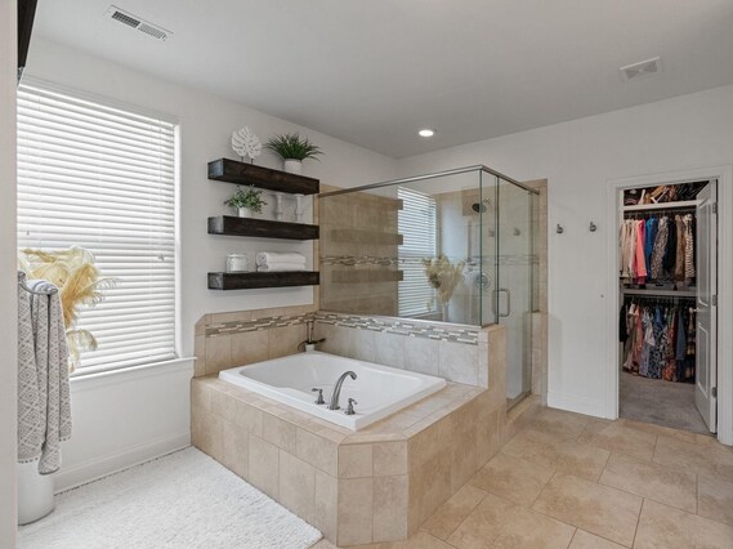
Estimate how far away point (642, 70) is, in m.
2.525
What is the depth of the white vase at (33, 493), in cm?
199.7
